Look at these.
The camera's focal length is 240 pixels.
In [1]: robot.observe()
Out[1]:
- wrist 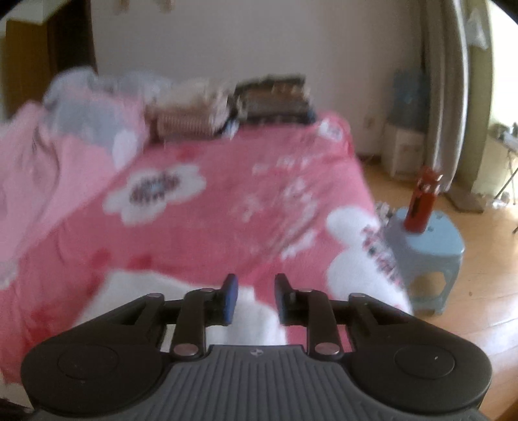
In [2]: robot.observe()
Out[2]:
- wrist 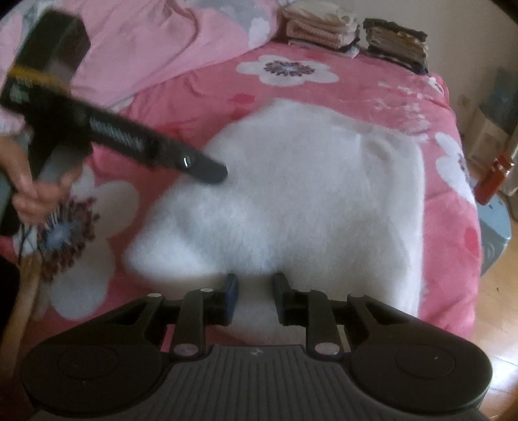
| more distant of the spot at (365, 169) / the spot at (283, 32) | the spot at (283, 32) |
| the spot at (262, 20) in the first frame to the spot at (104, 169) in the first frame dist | 144.5 cm |
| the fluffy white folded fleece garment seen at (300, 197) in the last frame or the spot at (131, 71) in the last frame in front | the fluffy white folded fleece garment seen at (300, 197) in the last frame |
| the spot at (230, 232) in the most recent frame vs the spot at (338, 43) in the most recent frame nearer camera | the spot at (230, 232) in the most recent frame |
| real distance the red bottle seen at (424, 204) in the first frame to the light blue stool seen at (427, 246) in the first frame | 12.8 cm |
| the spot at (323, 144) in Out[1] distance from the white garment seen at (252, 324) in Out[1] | 55.4 cm |
